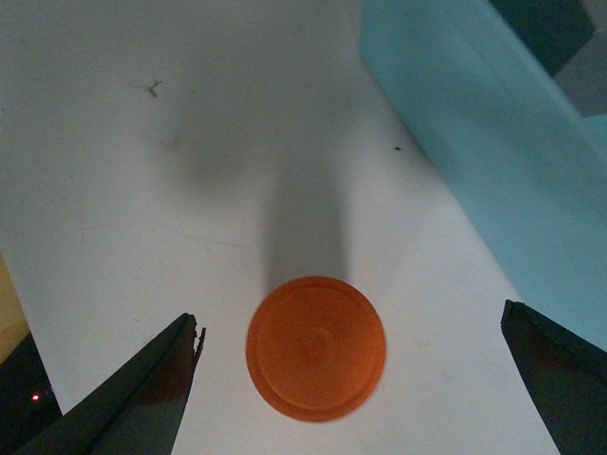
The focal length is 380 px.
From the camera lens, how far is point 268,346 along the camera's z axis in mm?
114

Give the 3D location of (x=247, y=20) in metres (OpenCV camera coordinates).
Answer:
(-0.036, -0.132, 0.241)

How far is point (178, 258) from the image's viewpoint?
200mm

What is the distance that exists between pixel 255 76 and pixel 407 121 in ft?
0.310

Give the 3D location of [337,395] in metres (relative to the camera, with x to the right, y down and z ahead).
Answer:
(0.010, 0.050, 0.111)

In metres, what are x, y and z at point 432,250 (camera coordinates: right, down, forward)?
(0.074, 0.013, 0.216)

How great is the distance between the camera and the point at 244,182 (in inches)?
8.34

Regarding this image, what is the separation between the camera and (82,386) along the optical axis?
0.183 meters

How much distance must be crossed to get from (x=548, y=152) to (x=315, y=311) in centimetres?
9.7

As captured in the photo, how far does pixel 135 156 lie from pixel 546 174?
0.200 meters

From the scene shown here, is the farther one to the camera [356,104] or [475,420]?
[356,104]

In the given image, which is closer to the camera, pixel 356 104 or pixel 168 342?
pixel 168 342

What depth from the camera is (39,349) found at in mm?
188

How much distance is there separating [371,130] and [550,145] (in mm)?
111

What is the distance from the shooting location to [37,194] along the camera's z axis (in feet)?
0.678

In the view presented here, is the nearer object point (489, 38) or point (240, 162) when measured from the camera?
point (489, 38)

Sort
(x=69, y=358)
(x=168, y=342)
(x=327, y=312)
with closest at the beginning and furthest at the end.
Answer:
(x=168, y=342), (x=327, y=312), (x=69, y=358)

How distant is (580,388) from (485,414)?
0.137m

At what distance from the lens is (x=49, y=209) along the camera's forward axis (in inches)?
8.05

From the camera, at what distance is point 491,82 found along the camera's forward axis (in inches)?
5.39

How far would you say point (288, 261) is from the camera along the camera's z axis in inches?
7.92

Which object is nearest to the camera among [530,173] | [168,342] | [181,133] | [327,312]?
[168,342]

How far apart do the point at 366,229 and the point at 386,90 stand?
84 millimetres
